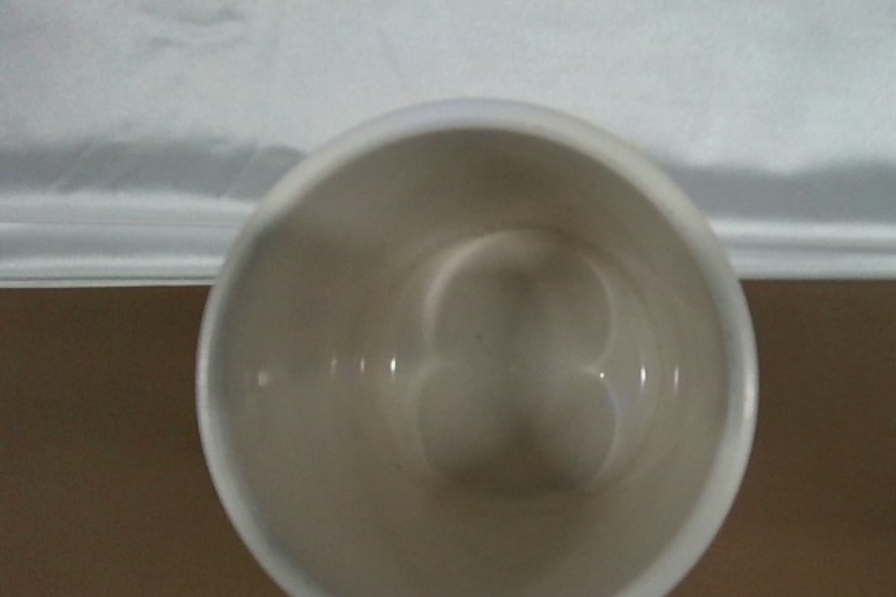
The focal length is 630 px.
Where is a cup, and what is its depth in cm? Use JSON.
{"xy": [478, 379], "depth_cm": 16.8}
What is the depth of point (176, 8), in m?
0.292
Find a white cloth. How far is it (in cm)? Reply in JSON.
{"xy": [843, 114], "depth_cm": 26.6}
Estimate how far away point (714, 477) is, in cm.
9.8
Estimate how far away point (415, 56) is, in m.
0.283
